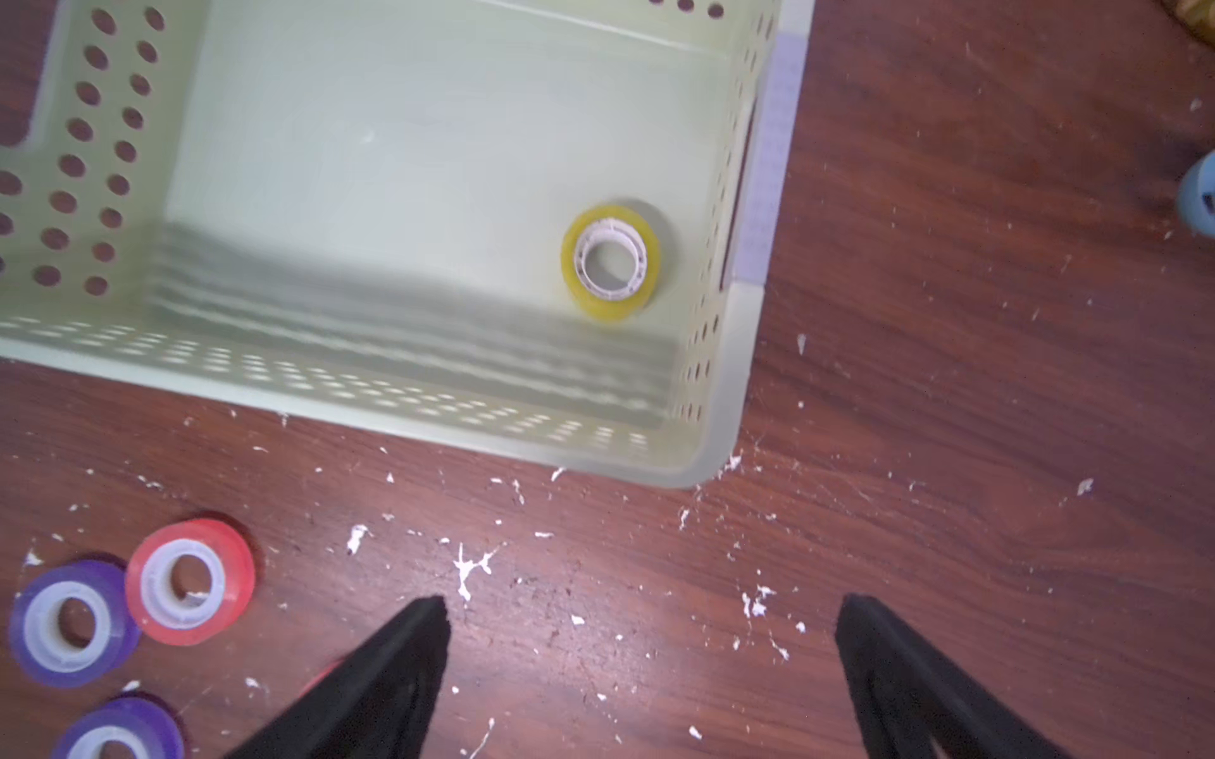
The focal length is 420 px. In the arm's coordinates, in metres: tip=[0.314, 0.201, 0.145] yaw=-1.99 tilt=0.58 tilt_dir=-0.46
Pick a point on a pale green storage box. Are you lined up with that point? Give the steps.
Pale green storage box: at (301, 183)
Where the gripper would land: (632, 517)
Gap right in the picture ≈ -0.176 m
Gap up in the picture ≈ 0.160 m
Picture right, in the arm's axes = (cos(yaw), sin(yaw)) = (cos(-1.99), sin(-1.99)) = (-0.407, -0.913)
Picture up, in the arm's axes = (-sin(yaw), cos(yaw)) = (0.913, -0.407)
Move = gap right · picture right + gap up · picture up = -0.176 · (-0.407, -0.913) + 0.160 · (0.913, -0.407) = (0.218, 0.096) m
Target = tip + move = (0.314, 0.201) + (0.218, 0.096) = (0.532, 0.297) m
Length of the move = √(0.218² + 0.096²) = 0.238 m
Lined up (within 0.02 m)? 0.238 ≥ 0.02, so no
